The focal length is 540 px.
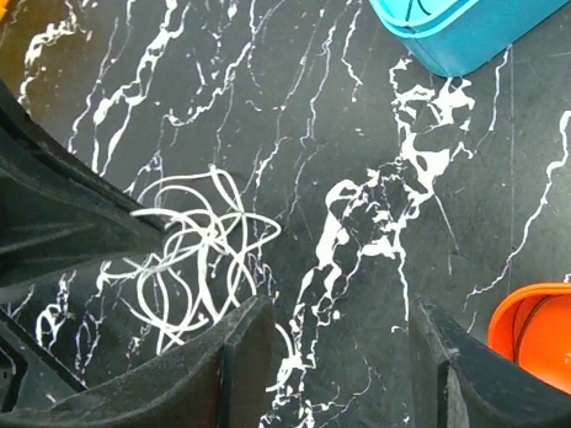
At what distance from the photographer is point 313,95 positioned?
315 mm

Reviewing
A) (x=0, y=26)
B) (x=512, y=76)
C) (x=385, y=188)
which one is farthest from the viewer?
(x=0, y=26)

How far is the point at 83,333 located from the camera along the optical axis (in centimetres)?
41.0

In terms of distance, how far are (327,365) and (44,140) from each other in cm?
17.6

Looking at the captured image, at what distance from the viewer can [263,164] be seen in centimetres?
33.1

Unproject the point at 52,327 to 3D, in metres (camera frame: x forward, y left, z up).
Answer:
(0.431, 0.175, -0.087)

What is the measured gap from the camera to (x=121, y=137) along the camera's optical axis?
407mm

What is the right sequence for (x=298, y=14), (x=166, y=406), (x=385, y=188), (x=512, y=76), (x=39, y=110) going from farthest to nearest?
1. (x=39, y=110)
2. (x=298, y=14)
3. (x=385, y=188)
4. (x=512, y=76)
5. (x=166, y=406)

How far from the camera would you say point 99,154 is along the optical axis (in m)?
0.42

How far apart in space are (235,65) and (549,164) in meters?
0.20

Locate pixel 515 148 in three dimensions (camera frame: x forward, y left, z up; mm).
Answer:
(246, -110, 32)

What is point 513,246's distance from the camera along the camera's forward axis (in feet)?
0.79

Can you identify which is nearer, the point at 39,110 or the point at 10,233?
the point at 10,233

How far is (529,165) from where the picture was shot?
24.1cm

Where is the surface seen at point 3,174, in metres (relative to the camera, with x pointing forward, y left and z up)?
(0.229, 0.110, 0.015)

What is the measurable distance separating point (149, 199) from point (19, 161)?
0.16 metres

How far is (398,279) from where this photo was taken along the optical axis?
0.27 metres

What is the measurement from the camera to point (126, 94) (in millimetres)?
408

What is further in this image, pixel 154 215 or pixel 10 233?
pixel 154 215

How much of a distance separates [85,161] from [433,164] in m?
0.27

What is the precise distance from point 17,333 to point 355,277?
12.19 inches

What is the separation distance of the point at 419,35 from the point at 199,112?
179mm

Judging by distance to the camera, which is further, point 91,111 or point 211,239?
point 91,111
